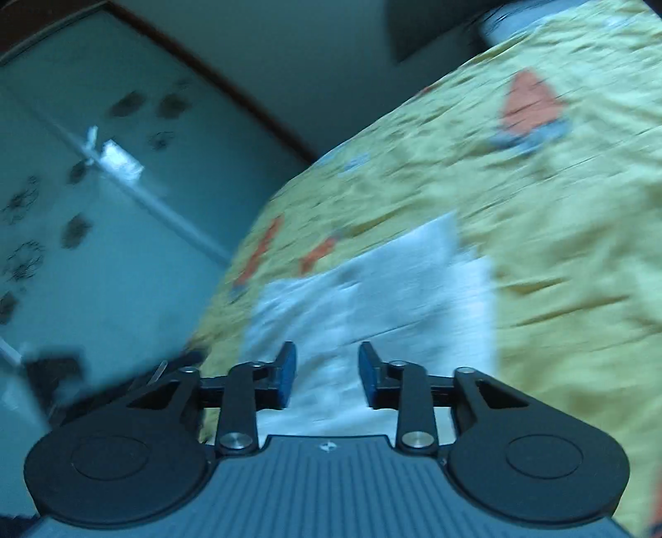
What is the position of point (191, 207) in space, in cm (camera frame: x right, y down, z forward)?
(-56.2, -29.5, 113.0)

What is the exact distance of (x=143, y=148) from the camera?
40.31 inches

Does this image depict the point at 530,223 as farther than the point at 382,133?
No

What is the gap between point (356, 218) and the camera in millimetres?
425

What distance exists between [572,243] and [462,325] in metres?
0.099

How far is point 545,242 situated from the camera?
0.178m

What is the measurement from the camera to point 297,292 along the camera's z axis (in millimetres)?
357

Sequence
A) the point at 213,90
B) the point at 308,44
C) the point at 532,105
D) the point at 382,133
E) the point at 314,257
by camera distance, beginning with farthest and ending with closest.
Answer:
the point at 213,90
the point at 308,44
the point at 382,133
the point at 314,257
the point at 532,105

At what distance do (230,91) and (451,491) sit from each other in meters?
1.795

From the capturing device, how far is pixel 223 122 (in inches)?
52.96

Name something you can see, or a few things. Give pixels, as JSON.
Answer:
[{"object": "frosted glass wardrobe door", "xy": [91, 198]}]

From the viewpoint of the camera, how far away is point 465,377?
3.32 inches

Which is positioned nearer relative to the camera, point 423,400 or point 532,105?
point 423,400

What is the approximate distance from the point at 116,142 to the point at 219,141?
0.513m

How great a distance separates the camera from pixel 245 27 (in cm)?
106.0

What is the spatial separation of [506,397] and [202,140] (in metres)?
1.498

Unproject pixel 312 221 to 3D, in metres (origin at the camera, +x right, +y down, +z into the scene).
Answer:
(-0.032, -0.105, 0.542)

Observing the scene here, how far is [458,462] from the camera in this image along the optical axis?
49mm
